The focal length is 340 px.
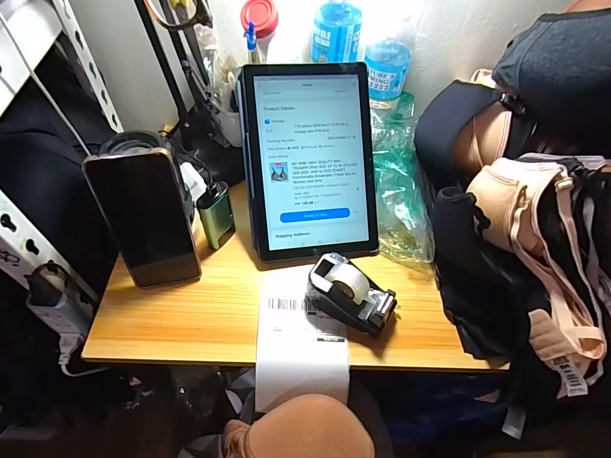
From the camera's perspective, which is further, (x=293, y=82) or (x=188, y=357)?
(x=293, y=82)

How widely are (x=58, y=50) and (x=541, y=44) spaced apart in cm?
54.6

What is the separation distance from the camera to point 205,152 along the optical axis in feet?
1.688

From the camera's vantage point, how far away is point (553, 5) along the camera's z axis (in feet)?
1.510

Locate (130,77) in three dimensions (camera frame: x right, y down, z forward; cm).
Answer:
(-27.0, -23.2, 53.5)

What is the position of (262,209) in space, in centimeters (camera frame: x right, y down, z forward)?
(-5.4, -2.3, 42.4)

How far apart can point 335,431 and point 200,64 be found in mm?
447

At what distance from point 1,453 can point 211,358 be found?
783 millimetres

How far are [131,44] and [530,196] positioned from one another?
1.850ft

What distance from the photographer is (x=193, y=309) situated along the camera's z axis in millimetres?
392

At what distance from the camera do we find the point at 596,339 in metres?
0.364

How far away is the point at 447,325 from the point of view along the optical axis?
0.403m

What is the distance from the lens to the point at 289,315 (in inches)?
15.55

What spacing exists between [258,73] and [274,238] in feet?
0.652

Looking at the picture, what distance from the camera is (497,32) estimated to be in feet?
1.592

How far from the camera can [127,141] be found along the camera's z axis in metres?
0.363

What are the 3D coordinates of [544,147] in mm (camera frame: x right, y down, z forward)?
(313, -106, 468)

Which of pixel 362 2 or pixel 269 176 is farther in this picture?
pixel 362 2

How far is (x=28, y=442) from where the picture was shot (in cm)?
76.5

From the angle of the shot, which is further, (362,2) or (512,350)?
(362,2)

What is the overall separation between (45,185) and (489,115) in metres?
0.536
